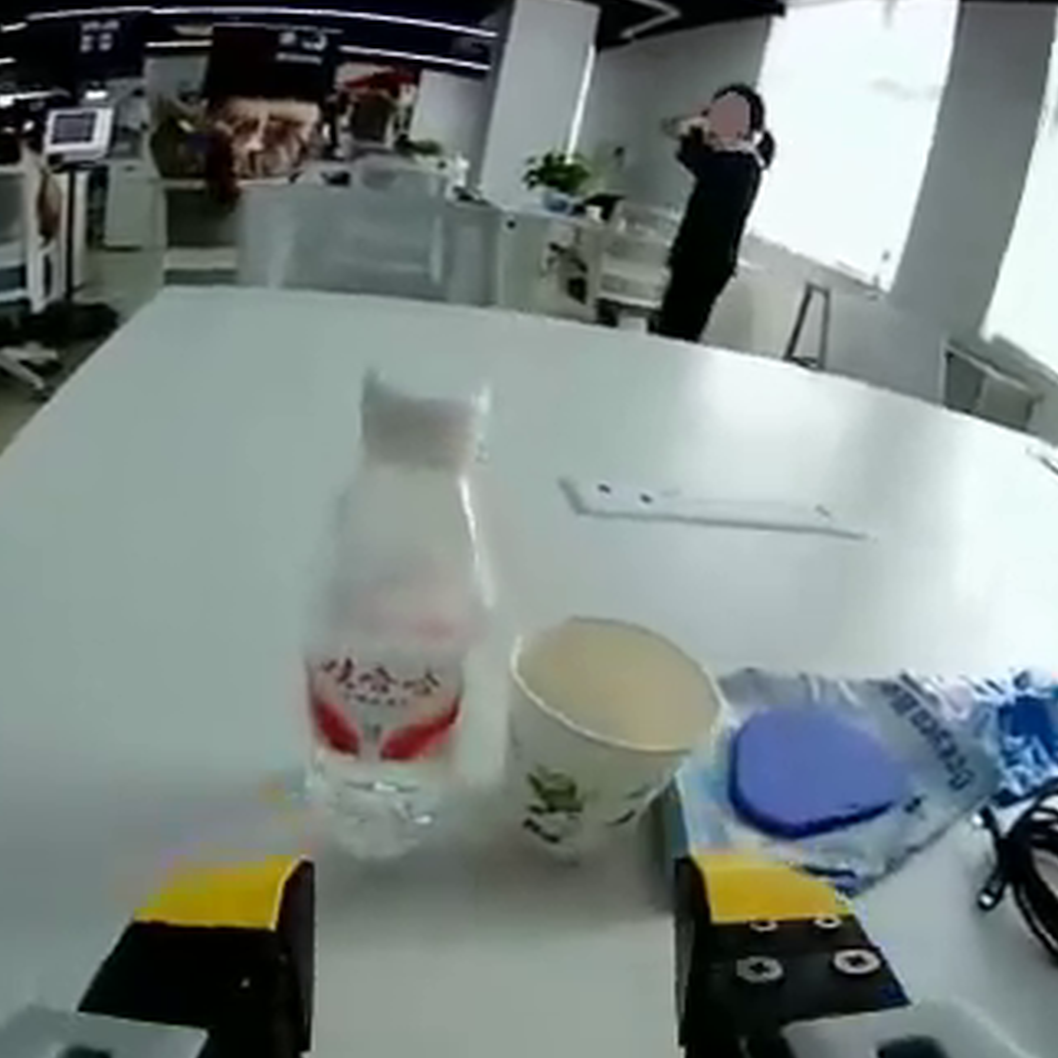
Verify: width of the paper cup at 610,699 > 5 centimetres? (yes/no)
yes
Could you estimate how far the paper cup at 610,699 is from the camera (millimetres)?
Estimated at 258 millimetres.
